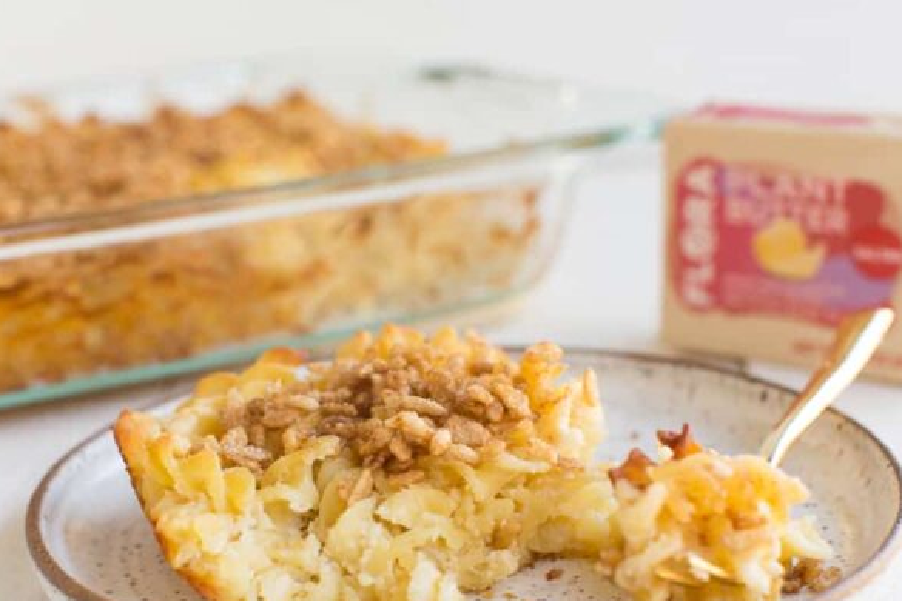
- deeper object, the gold fork vs the surface at (489, 241): surface at (489, 241)
- depth reading for the surface at (484, 493) (cm): 56.7
- the surface at (853, 339) camera distance (cm): 64.2
- camera depth of the surface at (67, 267) (cm): 71.8
- distance from the surface at (67, 267) to the gold fork at (799, 419) (cm): 23.6
